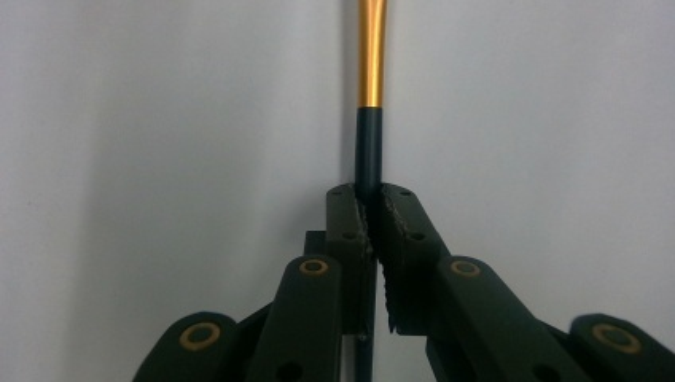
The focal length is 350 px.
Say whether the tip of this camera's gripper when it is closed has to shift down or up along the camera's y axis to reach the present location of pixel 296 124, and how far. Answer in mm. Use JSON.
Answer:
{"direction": "up", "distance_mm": 28}

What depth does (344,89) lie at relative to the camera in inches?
4.30

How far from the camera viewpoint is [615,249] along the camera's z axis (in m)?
0.117

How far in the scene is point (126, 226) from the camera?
112 millimetres

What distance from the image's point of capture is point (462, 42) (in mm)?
109

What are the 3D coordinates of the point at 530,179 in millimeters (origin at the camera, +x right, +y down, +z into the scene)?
(65, -4, 114)

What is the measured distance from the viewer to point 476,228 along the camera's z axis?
11.5 centimetres

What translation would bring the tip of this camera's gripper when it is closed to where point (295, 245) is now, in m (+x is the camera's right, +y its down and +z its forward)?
(-0.024, 0.012, 0.001)

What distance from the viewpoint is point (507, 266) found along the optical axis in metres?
0.117

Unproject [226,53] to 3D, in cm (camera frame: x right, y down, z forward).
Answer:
(-3.4, -4.3, 10.7)

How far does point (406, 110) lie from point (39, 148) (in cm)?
11.8

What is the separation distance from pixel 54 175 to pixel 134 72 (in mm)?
42

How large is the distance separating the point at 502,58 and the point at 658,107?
55mm

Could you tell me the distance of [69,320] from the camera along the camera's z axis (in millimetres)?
114

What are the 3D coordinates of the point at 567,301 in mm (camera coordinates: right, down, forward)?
(80, 39, 118)

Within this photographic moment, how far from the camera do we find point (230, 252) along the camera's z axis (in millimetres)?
113

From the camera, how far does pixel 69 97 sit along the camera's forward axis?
10.7cm

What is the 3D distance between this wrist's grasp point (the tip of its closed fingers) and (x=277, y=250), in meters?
0.033

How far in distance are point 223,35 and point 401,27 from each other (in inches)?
2.20

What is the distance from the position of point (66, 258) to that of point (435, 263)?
0.117 m

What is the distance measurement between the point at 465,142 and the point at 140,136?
4.10 inches

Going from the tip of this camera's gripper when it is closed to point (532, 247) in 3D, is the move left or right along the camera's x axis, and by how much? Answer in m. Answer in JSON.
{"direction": "right", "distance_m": 0.056}
